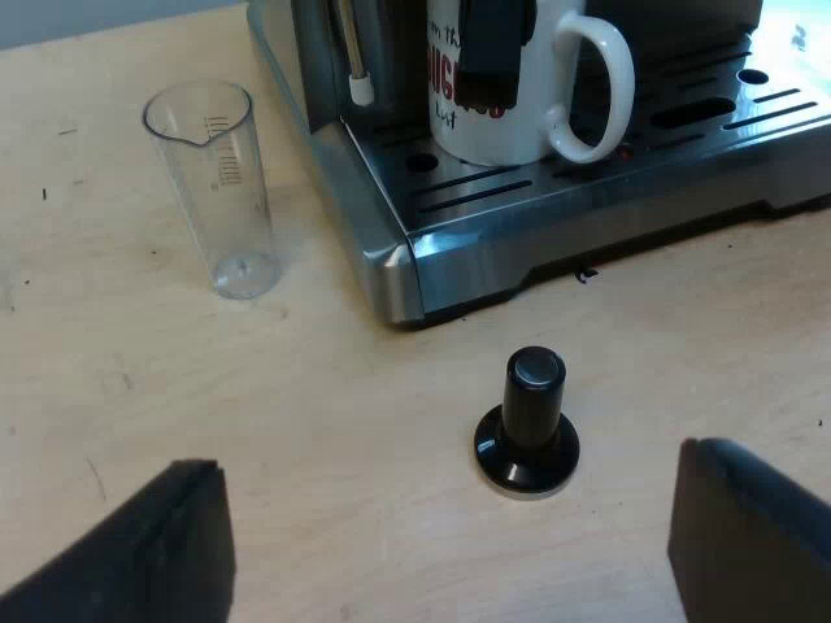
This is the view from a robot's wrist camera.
Q: How far should the jaws open to grab the black knob at pixel <526, 440>?
A: ~42 millimeters
Q: Which is nearer in depth, the black knob at pixel <526, 440> or the white mug at pixel <521, 135>?
A: The black knob
Q: How far from the camera would you say the espresso machine at pixel <446, 234> is?
A: ~404 millimeters
Q: Determine the distance from the white mug at pixel <521, 135> to the espresso machine at pixel <446, 234>.
A: ~70 millimeters
